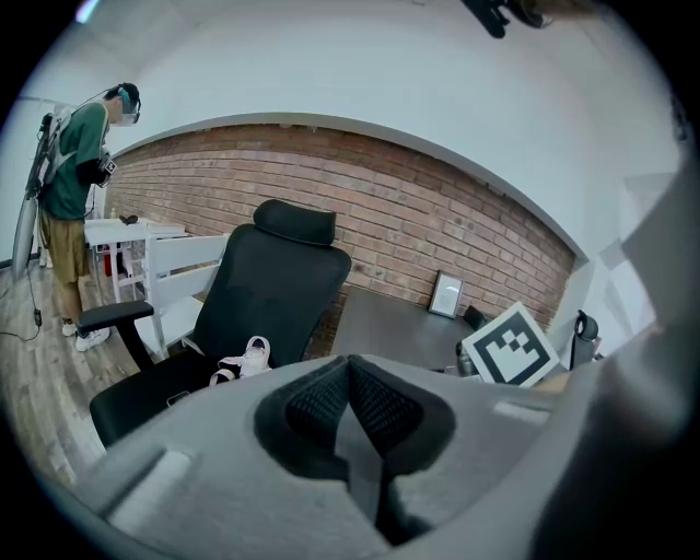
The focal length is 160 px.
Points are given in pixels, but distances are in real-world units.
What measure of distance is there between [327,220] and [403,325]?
0.453m

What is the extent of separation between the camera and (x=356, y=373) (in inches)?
3.72

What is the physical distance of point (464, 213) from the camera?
66.2cm

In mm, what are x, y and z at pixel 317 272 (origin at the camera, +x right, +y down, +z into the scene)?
(-109, -12, 573)

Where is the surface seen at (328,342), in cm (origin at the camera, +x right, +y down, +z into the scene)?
(-10.1, 33.3, 78.8)

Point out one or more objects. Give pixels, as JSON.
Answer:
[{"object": "person", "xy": [83, 175]}]

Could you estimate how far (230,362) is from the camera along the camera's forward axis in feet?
1.398

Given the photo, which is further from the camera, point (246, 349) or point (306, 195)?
point (306, 195)

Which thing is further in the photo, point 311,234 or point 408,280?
point 408,280

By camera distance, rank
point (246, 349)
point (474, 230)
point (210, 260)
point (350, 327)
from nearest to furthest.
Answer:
point (350, 327) < point (246, 349) < point (210, 260) < point (474, 230)

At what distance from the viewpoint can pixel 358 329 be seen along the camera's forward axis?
0.419 meters

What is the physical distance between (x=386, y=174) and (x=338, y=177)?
215mm

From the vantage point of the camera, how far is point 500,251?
2.227ft

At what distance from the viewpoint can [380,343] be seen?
1.255 feet

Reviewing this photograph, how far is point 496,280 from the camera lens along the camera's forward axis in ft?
2.340

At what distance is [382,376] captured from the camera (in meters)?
0.078

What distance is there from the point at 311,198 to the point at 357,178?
0.225m

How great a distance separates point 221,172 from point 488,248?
4.866ft
